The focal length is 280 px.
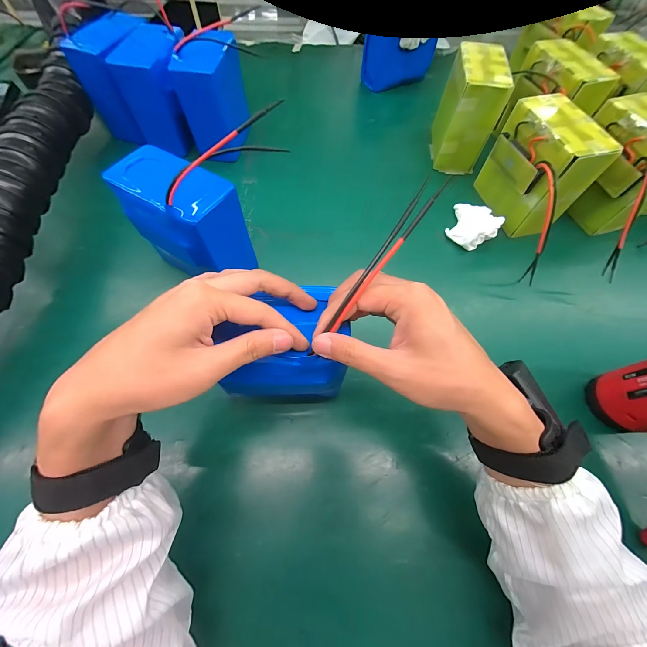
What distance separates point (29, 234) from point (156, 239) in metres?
0.183

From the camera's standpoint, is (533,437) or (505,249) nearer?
(533,437)

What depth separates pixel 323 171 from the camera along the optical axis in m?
0.601

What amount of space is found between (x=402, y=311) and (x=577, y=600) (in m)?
0.230

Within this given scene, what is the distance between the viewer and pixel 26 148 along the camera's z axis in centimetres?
38.8

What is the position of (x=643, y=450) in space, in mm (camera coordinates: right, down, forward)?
(378, 150, 333)

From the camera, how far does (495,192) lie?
48.8 centimetres

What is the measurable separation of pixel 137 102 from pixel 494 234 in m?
0.633

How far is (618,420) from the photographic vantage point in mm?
326

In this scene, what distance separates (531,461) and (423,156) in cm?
67.3

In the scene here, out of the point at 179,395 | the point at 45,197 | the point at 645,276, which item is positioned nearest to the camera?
the point at 179,395

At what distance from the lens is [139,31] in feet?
1.527

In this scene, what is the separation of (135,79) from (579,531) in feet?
2.425

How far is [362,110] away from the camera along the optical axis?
2.381 ft

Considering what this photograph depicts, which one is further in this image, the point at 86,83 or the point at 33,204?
the point at 86,83

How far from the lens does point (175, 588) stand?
0.208 metres

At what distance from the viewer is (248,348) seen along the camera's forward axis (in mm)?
190

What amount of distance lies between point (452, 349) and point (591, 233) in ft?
1.694

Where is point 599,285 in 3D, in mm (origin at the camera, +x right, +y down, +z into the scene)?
(441, -60, 450)

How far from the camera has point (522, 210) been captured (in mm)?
447

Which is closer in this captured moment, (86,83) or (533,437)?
(533,437)

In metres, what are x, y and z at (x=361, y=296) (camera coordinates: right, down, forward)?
(0.027, -0.019, 0.203)

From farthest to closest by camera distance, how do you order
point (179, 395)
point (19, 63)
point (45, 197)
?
1. point (19, 63)
2. point (45, 197)
3. point (179, 395)
